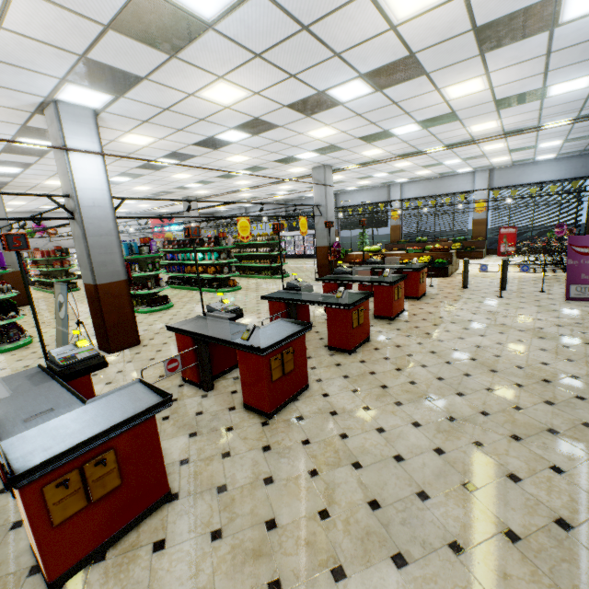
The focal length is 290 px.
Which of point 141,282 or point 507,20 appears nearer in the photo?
point 507,20

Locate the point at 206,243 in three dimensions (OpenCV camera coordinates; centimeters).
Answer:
(-382, -222, 1281)

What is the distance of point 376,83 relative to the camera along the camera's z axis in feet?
18.7

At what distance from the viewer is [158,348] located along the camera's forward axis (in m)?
6.61

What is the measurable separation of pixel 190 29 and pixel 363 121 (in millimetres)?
5108

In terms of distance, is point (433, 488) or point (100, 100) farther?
point (100, 100)

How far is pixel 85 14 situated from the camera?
136 inches

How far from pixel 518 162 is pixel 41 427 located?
824 inches

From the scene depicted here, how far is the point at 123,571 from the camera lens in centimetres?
216

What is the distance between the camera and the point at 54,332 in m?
8.48

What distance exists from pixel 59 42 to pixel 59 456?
5070mm

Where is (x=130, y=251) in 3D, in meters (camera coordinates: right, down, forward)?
(-5.76, -1.50, 10.33)

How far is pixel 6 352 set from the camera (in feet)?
23.3

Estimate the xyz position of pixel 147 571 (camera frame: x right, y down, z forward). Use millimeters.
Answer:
(-1070, 2016, 2146)

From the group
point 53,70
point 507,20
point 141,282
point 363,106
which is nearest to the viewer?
point 507,20

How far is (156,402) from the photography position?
250cm

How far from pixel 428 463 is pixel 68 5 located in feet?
20.6

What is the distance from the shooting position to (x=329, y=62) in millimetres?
4852

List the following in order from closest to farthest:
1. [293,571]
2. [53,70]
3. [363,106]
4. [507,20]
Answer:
[293,571] < [507,20] < [53,70] < [363,106]

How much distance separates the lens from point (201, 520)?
8.20ft

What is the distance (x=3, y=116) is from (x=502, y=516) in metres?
9.84

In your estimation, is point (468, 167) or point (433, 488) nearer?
point (433, 488)

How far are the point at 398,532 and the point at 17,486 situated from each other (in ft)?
8.69
